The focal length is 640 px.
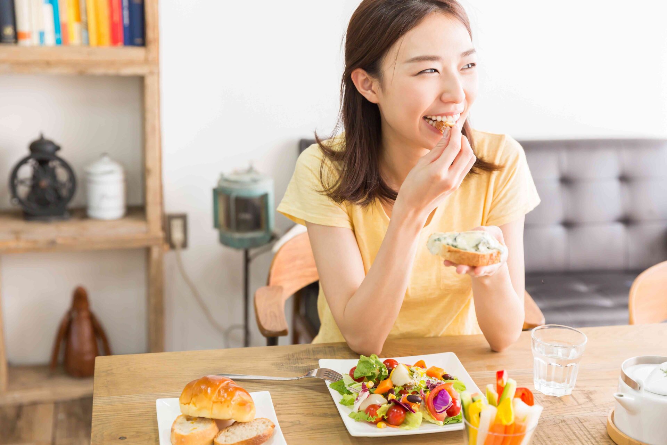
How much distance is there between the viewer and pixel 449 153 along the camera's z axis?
3.84ft

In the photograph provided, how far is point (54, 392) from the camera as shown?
249 cm

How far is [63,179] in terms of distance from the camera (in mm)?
2543

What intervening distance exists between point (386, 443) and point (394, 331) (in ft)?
1.74

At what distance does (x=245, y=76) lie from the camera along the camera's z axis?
2.60 metres

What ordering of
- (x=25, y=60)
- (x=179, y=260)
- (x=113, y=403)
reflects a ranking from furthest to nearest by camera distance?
(x=179, y=260)
(x=25, y=60)
(x=113, y=403)

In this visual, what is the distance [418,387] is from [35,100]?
2.09 meters

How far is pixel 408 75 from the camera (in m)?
1.26

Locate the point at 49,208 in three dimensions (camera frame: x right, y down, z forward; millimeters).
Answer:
(-1074, -52, 2398)

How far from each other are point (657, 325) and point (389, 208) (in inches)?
25.3

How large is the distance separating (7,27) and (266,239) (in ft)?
3.89

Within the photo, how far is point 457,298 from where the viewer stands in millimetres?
1475

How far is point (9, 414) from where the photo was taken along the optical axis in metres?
2.42

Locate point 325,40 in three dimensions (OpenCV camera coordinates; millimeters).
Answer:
(-32, -752, 2631)

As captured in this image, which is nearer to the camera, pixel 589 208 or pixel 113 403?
pixel 113 403

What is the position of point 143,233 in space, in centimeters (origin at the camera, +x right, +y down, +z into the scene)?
(-71, 4, 239)

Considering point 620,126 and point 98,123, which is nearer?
point 98,123

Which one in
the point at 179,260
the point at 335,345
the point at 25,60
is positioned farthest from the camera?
the point at 179,260

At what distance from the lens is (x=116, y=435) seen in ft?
3.09

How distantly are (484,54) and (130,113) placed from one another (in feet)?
5.00

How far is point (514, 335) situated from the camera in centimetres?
125

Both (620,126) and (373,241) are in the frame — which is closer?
(373,241)

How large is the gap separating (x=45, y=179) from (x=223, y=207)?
2.16 feet
